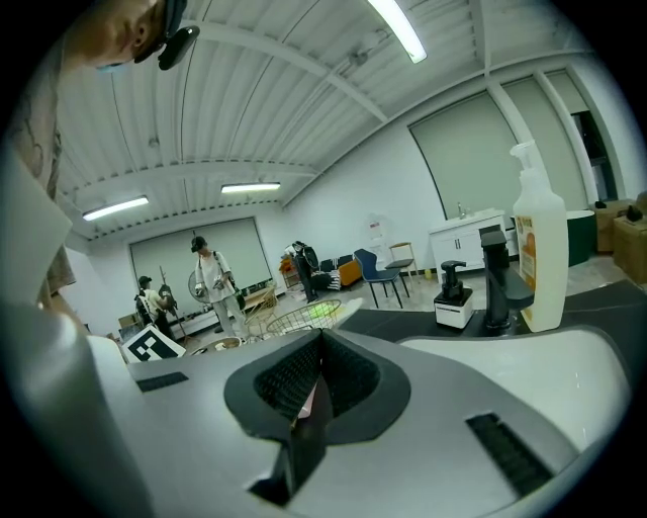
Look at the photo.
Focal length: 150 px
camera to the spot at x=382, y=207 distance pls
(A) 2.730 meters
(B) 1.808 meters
(A)
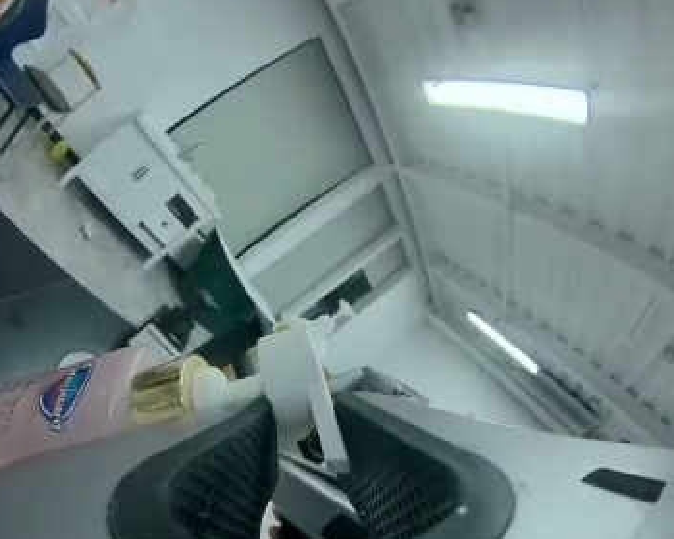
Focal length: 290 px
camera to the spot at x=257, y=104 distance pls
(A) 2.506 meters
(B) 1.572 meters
(A)
